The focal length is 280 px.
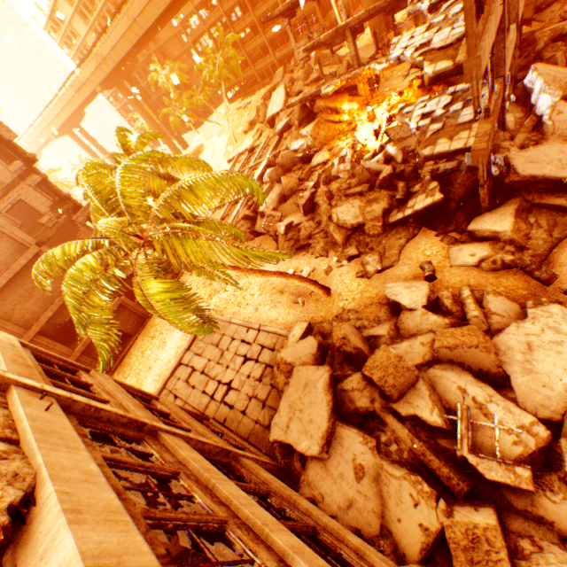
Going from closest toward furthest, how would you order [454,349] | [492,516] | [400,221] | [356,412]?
1. [492,516]
2. [454,349]
3. [356,412]
4. [400,221]

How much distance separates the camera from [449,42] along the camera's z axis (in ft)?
31.1

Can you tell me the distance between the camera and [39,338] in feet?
62.3

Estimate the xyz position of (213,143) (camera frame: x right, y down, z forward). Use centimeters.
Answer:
(-1404, -2818, 5725)

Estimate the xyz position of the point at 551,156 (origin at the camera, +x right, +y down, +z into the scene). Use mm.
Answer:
(10546, -5003, 11156)

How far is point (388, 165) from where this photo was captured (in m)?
16.9

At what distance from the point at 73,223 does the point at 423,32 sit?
31.6 m

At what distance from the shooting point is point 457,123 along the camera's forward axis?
11586mm

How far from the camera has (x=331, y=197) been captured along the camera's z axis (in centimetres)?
1759

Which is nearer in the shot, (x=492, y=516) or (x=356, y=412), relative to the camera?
(x=492, y=516)

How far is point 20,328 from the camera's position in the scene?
1827 centimetres

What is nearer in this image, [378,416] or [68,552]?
[68,552]

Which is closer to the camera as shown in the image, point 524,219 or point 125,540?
point 125,540

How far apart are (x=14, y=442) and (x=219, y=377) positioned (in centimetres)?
1258

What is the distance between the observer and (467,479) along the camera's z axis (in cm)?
716

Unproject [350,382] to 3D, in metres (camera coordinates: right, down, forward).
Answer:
(2.26, 3.33, 9.56)

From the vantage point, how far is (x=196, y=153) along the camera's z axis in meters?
60.9

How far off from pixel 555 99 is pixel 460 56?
8.61 meters

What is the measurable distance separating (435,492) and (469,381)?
3.07 meters

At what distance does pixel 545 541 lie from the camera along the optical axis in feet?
19.4

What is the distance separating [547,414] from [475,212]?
29.3 ft

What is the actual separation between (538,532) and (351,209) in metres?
13.9

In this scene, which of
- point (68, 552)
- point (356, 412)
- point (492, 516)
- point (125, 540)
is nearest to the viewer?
point (68, 552)
